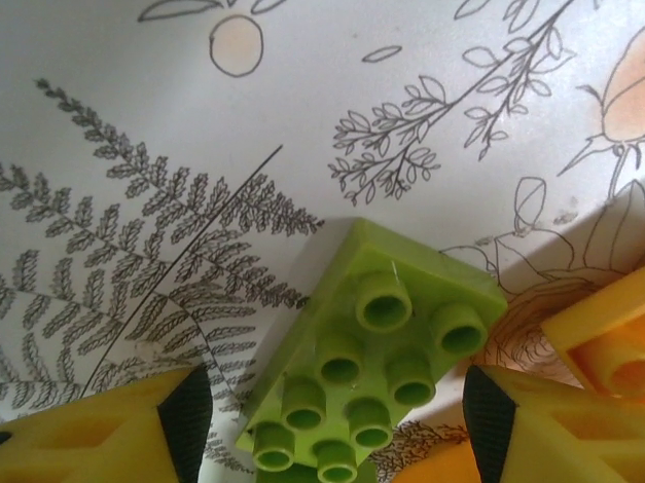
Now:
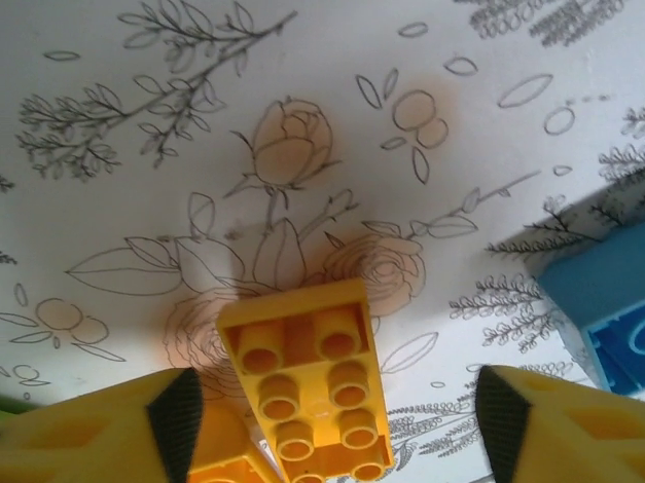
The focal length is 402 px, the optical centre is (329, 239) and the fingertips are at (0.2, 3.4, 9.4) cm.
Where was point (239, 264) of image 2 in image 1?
[568, 251]
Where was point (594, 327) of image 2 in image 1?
out of view
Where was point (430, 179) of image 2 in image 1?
out of view
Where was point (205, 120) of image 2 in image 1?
[545, 82]
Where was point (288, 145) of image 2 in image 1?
out of view
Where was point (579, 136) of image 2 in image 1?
out of view
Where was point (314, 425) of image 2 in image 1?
out of view
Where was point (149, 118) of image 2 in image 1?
[478, 100]
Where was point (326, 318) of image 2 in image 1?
out of view
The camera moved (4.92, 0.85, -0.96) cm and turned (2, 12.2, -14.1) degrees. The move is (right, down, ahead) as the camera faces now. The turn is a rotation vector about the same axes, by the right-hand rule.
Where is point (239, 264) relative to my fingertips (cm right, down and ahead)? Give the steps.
Same point in image 1: (568, 251)
Lens distortion: small
Without the rotation = (568, 251) rotated by (-2, -12.2, 14.1) degrees = (455, 306)
Parallax in x = 455 - 239 = 216 px
Pixels from centre = 455 - 329 = 126 px
Depth = (focal length * move right - pixels from centre * move ahead) / parallax = (402 * 4.92 - 126 * (-0.96)) / 216 = (1977.84 - (-120.96)) / 216 = 2098.8 / 216 = 9.7 cm
Right of the camera = (x - centre x) * depth / focal length = (239 - 329) * 9.7 / 402 = -2.2 cm
Down from the camera = (y - centre y) * depth / focal length = (264 - 239) * 9.7 / 402 = 0.6 cm
Offset = (right, down, depth) - fingertips = (-2.2, 0.6, 9.7) - (0.2, 3.4, 9.4) = (-2.4, -2.8, 0.3) cm
Between the fingers? no
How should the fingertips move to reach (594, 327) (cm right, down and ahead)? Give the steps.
Same point in image 1: out of view, so can't triangulate
Depth by eye ~ 8.4 cm
Right of the camera = (x - centre x) * depth / focal length = (594 - 329) * 8.4 / 402 = 5.5 cm
Down from the camera = (y - centre y) * depth / focal length = (327 - 239) * 8.4 / 402 = 1.8 cm
Offset = (right, down, depth) - fingertips = (5.5, 1.8, 8.4) - (0.2, 3.4, 9.4) = (5.3, -1.6, -1.0) cm
Between the fingers? no
